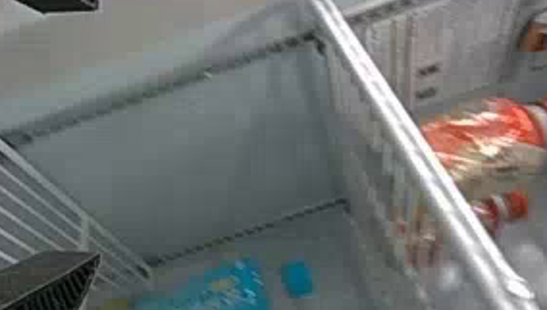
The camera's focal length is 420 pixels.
(1) What is the distance between the camera and the surface at 33,285 in cm?
Solution: ~12.3 cm
(2) So how far away from us is the surface at 546,54 in this picture in cm?
Solution: ~43.3 cm
(3) The surface at 467,222 closer than the surface at 172,93?
Solution: Yep
(4) how far past the surface at 249,39 is the surface at 270,91, depth-wise
Use cm.
Solution: ~5.0 cm
(5) How far is the surface at 467,222 located from the surface at 345,131 in cm?
Solution: ~20.5 cm
(6) Depth of the surface at 345,131 from the viewer in cm?
Solution: ~37.7 cm
